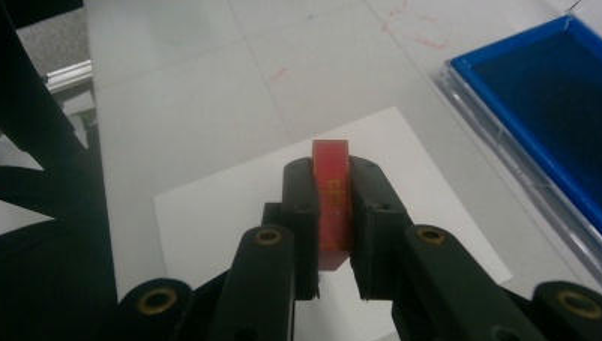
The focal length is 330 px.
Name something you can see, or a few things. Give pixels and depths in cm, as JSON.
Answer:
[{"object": "thin red block", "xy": [331, 162], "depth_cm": 10.0}, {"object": "white paper sheet", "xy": [230, 205], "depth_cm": 17.3}]

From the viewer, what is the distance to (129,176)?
0.18 metres

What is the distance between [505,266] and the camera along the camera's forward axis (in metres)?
0.15

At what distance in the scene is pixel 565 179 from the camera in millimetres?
149

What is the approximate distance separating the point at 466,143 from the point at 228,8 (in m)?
0.19

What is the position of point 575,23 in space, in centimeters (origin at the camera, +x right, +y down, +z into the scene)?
(16.0, -8.6, 18.9)

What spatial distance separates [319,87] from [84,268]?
17.3 cm

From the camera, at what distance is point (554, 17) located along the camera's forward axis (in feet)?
0.71

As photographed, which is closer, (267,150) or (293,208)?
(293,208)

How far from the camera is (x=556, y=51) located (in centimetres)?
18.4

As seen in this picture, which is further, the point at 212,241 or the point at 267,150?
the point at 267,150

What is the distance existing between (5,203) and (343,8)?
11.67 inches

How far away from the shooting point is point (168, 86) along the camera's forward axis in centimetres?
21.2

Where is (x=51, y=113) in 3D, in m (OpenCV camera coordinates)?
(-0.277, -0.064, 0.358)

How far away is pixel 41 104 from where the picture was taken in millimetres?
343

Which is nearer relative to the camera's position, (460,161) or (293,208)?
(293,208)

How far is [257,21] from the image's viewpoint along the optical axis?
23.3 cm

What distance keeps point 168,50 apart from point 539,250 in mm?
248
